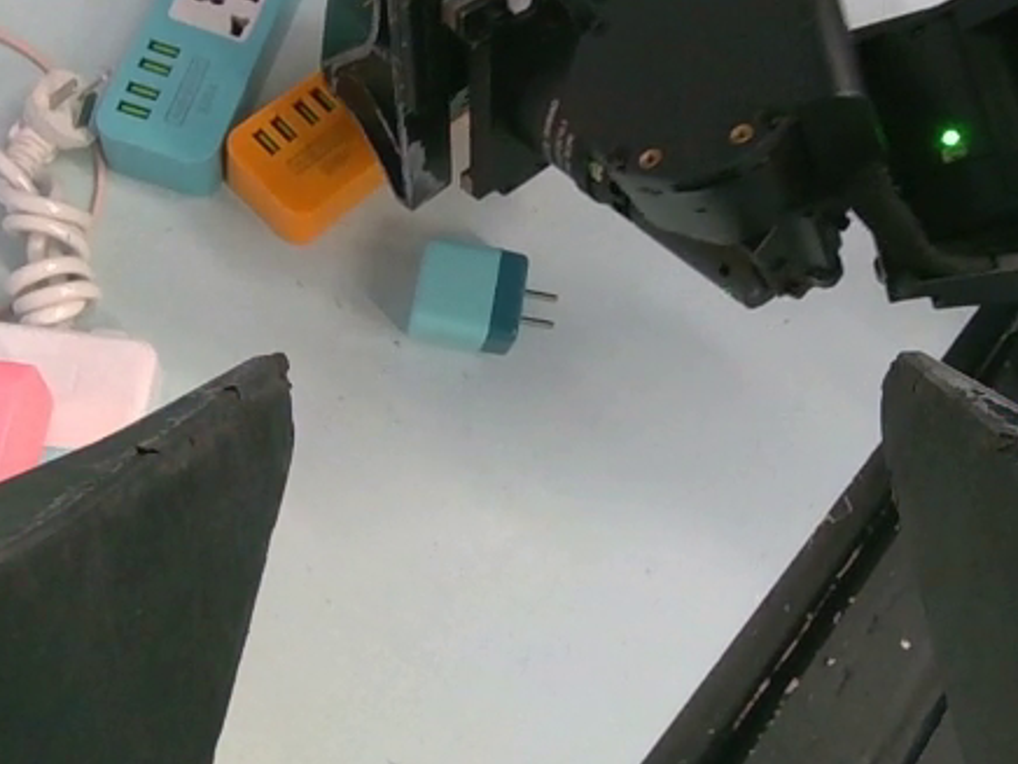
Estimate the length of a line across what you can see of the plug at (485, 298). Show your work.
Actual span ≈ 4.5 cm
Edges: (473, 352), (497, 247)
Span in pixels = √((497 − 473)² + (352 − 247)²) = 108 px
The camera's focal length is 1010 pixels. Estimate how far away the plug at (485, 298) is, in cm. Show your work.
Depth = focal length × actual span / span in pixels = 1010 × 4.5 / 108 = 42.1 cm
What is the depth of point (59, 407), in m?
0.352
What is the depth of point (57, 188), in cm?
40.3
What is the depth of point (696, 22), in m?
0.252
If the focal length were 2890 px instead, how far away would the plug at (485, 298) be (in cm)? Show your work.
Depth = focal length × actual span / span in pixels = 2890 × 4.5 / 108 = 120.4 cm
